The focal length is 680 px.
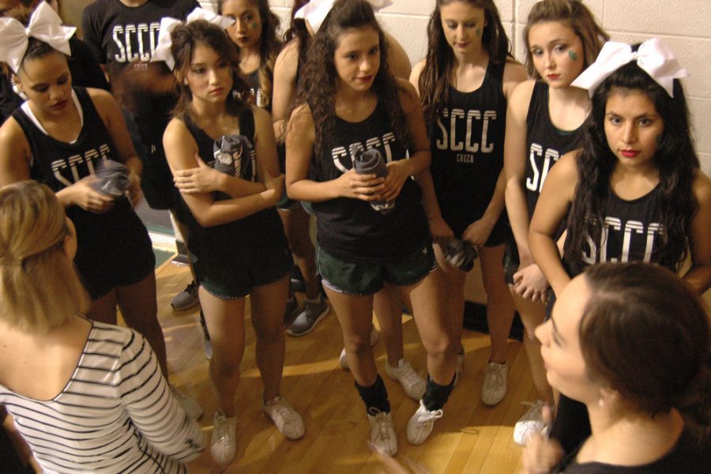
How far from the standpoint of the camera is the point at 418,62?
260cm

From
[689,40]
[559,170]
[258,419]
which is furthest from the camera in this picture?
[258,419]

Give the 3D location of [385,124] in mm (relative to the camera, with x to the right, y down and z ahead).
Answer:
(92, -349, 2100)

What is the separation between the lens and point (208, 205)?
2.16 meters

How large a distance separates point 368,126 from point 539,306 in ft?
2.63

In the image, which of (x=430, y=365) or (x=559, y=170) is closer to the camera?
(x=559, y=170)

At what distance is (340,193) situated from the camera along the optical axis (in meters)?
2.06

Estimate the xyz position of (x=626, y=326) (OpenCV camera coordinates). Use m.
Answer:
(0.40, 0.13, 1.01)

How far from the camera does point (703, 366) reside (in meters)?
1.05

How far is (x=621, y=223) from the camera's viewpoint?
179cm

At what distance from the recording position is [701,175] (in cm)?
172

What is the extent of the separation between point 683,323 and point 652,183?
0.83 metres

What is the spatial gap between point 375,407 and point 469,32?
4.53 feet

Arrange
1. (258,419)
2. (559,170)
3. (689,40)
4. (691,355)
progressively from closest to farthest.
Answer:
(691,355), (559,170), (689,40), (258,419)

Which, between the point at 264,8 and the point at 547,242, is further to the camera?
the point at 264,8

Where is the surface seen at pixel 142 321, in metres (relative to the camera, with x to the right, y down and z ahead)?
(-0.79, 0.31, 2.50)

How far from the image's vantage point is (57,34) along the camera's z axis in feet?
7.09

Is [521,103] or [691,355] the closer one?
[691,355]

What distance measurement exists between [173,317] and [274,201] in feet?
4.85

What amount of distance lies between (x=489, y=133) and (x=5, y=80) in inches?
72.4

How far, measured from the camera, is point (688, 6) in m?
2.22

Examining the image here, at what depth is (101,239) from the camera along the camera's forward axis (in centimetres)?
227

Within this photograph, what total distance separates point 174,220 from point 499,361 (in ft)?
5.96
